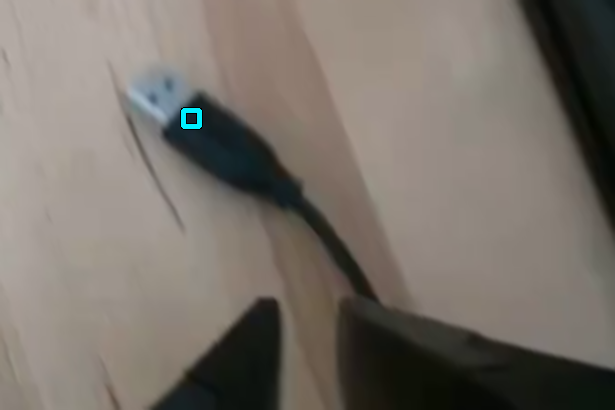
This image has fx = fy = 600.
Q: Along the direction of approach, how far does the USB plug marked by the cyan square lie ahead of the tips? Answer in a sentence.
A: I'd say 42 millimetres.
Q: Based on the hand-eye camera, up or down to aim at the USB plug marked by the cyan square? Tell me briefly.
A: Up, in its own frame.
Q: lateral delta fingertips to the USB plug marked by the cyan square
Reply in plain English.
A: 24 millimetres to the left to line up with the USB plug marked by the cyan square.
